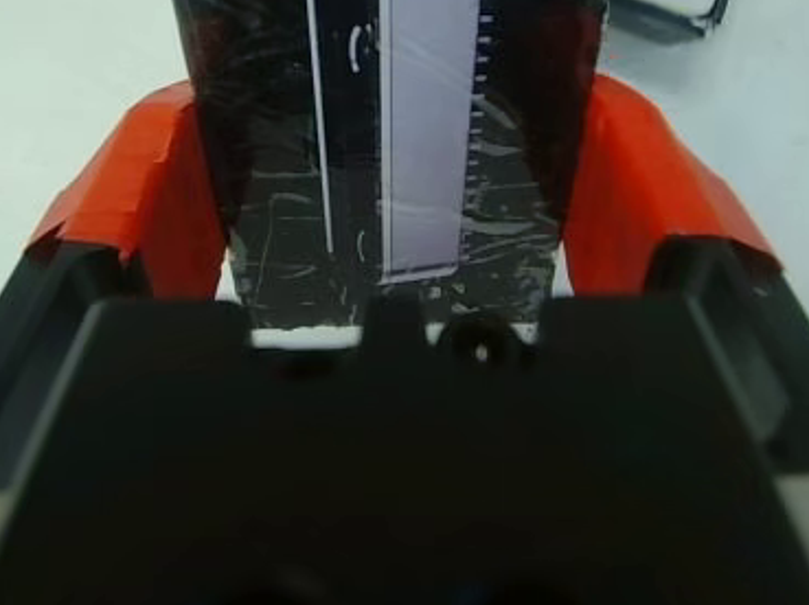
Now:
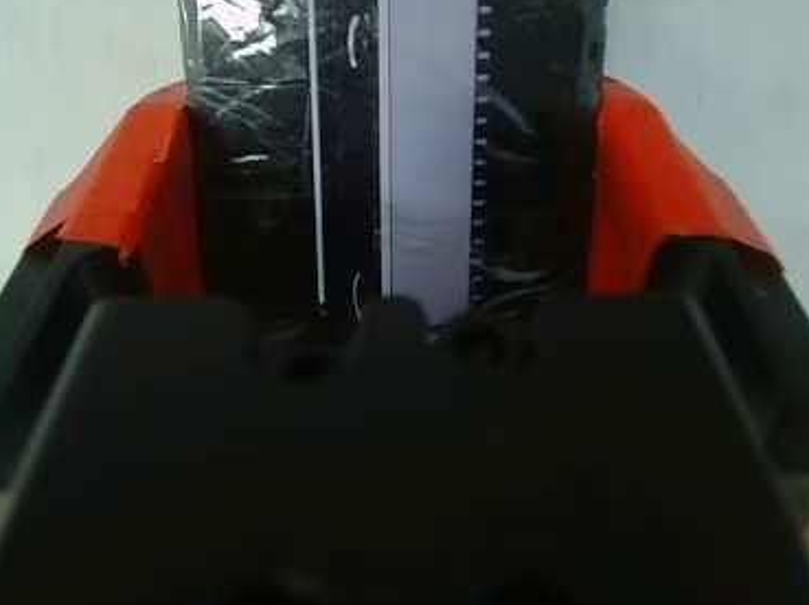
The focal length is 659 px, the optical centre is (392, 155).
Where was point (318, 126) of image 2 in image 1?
moved
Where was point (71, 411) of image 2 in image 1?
on the gripper
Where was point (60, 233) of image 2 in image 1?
on the gripper
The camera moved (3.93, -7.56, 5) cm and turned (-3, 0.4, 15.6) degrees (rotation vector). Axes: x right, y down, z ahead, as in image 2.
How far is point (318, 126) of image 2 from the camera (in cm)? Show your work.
In image 1: it moved, so can't triangulate
Estimated depth: about 10.1 cm
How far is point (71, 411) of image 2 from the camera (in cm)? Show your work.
In image 1: it moves with the camera, so can't triangulate
Estimated depth: about 5.1 cm
